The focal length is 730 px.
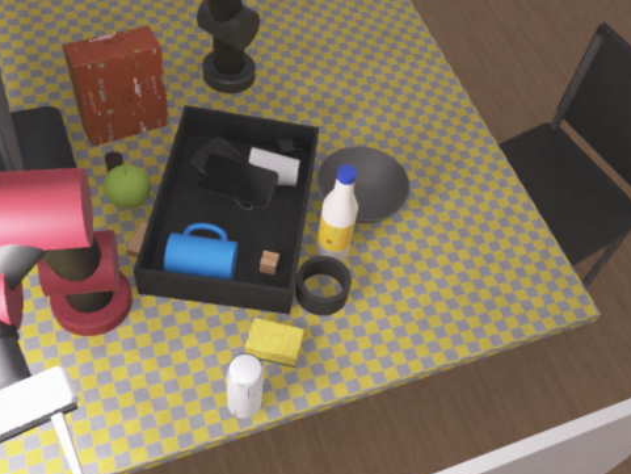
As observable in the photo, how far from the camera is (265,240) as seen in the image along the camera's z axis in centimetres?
137.3

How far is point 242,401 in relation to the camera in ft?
3.671

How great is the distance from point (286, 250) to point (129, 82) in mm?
416

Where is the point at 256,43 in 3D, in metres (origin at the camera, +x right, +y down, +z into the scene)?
(-0.131, -0.433, 1.675)

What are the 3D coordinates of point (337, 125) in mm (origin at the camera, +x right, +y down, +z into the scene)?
(48, -236, 1559)

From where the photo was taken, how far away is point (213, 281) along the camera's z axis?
4.043 ft

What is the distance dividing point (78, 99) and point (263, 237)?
1.374ft

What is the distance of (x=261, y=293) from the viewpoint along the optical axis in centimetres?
124.5

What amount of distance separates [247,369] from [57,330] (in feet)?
1.174

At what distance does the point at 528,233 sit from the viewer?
1443 millimetres

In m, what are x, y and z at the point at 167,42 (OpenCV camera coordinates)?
(-0.321, -0.424, 1.648)

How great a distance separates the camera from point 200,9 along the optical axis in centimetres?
146.0

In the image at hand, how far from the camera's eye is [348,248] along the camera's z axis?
135.1 centimetres

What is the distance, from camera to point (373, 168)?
1467 millimetres

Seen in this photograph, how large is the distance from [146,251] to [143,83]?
1.094 feet

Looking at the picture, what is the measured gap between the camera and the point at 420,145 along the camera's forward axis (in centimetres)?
155.0

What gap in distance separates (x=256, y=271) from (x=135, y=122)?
1.288ft
